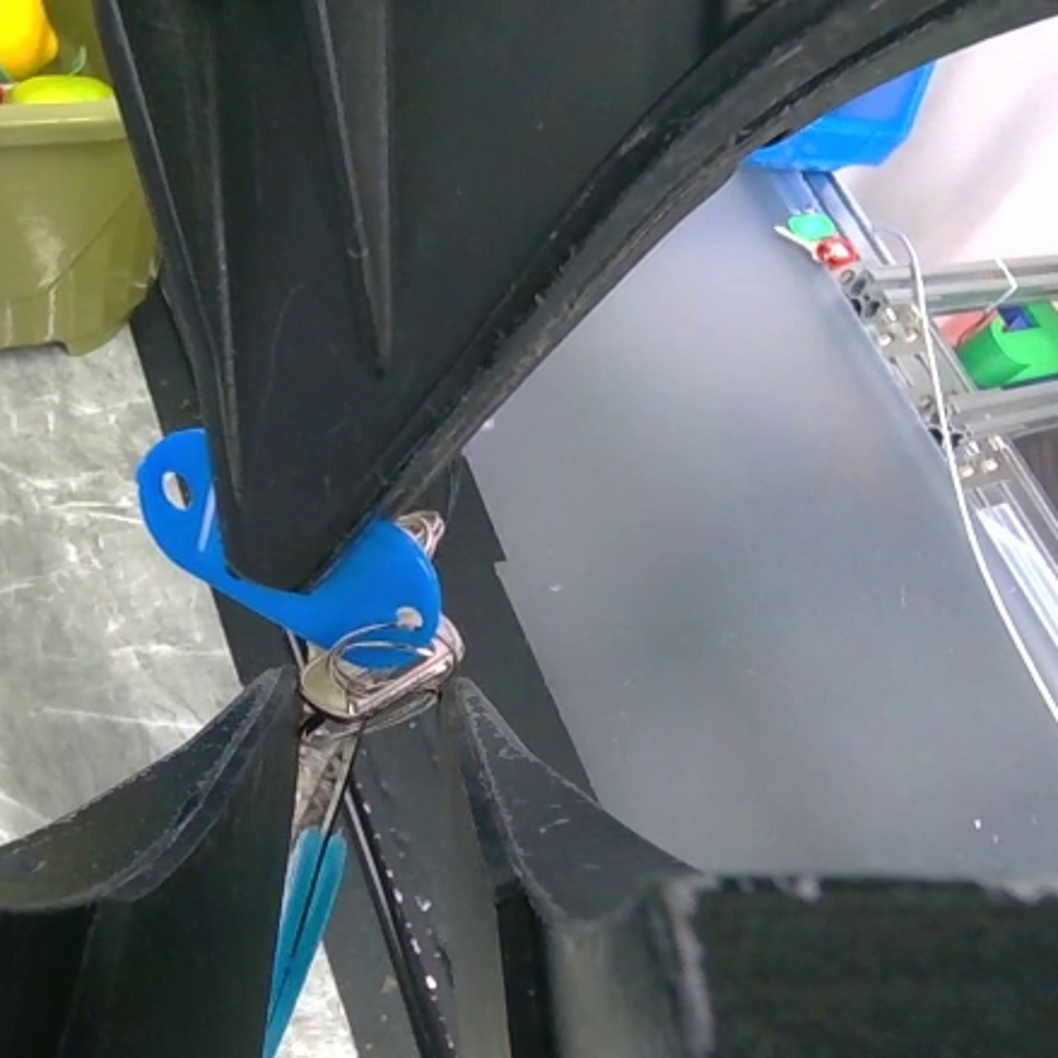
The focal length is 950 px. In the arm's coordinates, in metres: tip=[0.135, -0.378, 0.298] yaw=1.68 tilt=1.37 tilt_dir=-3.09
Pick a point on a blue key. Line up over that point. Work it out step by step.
Blue key: pixel (389, 584)
Going straight down, the gripper lands at: (366, 696)
Offset right in the image ≈ -0.003 m
Offset up in the image ≈ 0.008 m
Image right, in the arm's axes = (cos(yaw), sin(yaw)) = (cos(1.68), sin(1.68)) = (-0.109, 0.994)
Image up, in the arm's axes = (-sin(yaw), cos(yaw)) = (-0.994, -0.109)
Move = offset right * image right + offset up * image up = -0.003 * (-0.109, 0.994) + 0.008 * (-0.994, -0.109) = (-0.008, -0.004) m
Target = tip + move = (0.135, -0.378) + (-0.008, -0.004) = (0.127, -0.382) m
Length of the move = sqrt((-0.008)^2 + (-0.004)^2) = 0.009 m
Lined up to begin with (within 0.02 m)? 0.009 < 0.02, so yes
